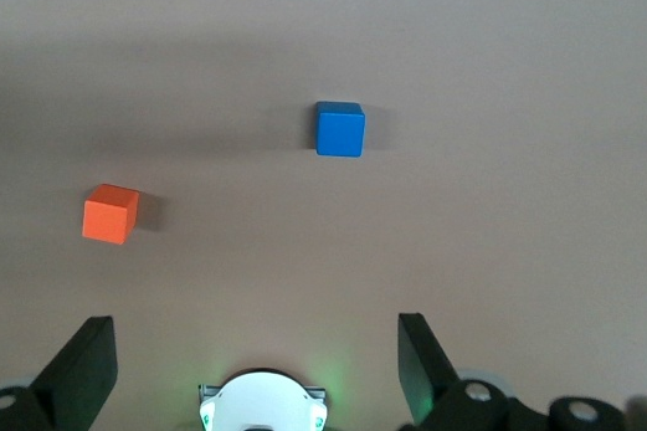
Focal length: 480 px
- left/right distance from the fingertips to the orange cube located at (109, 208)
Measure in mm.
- left: 192 millimetres
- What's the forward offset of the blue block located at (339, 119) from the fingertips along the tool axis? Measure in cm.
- about 35.8 centimetres
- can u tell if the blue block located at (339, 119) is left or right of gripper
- right
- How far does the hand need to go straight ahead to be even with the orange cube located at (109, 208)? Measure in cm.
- about 38.8 centimetres
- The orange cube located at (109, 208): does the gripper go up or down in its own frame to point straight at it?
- down
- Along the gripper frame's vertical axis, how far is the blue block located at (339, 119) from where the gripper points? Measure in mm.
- up: 48 millimetres
